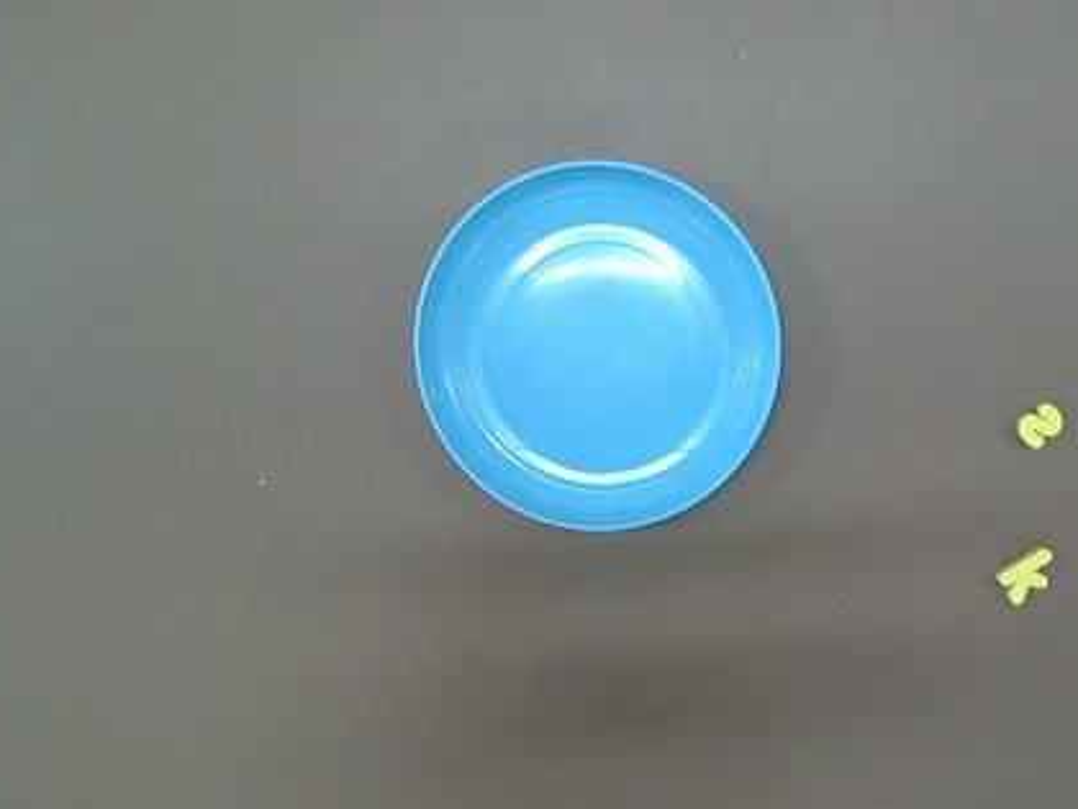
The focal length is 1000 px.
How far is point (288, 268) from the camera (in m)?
0.55
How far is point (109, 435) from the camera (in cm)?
57.1
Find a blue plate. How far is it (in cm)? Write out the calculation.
Pixel: (599, 345)
Endpoints: (414, 346), (781, 346)
Apparent span = 781 - 414 = 367 px
Actual span ~ 19.8 cm
Depth = focal length * actual span / apparent span = 1000 * 19.8 / 367 = 54.0 cm
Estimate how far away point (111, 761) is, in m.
0.61
